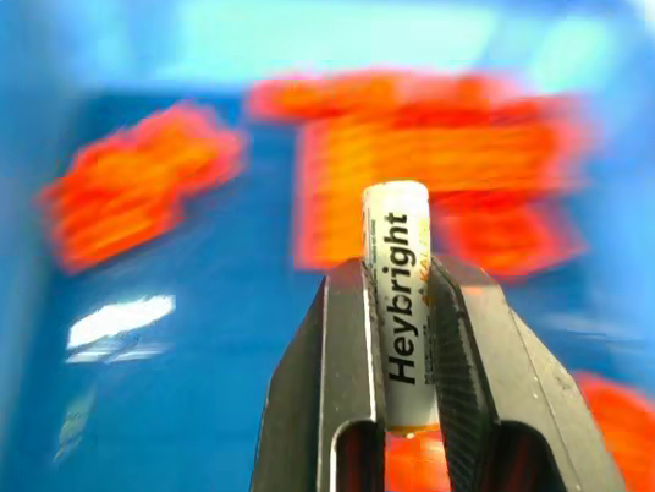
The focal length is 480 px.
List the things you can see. Gripper jaws, a white battery, blurry red-orange objects, a blue surface
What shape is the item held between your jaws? A cylinder
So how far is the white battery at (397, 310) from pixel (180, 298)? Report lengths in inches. 3.8 inches.
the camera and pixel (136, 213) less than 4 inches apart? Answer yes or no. No.
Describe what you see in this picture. Two dark metal gripper jaws hold a small white labelled cylinder above a blue surface with blurry red-orange objects on it.
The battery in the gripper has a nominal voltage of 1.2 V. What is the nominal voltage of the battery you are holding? Its nominal voltage is 1.2 V.
